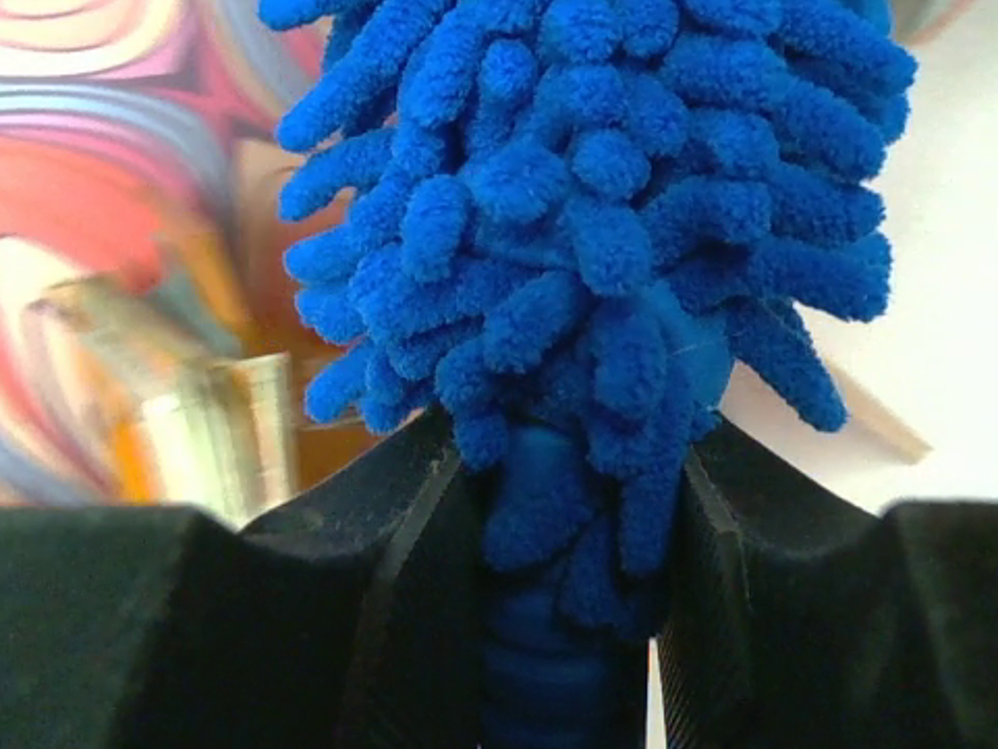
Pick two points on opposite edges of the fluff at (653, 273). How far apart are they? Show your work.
Actual size ≈ 8.0 cm
Edge pixels: (291, 273), (889, 273)
Size in pixels = 889 - 291 = 598 px
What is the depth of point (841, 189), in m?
0.101
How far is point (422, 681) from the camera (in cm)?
6.8
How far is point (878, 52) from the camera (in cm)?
9.9
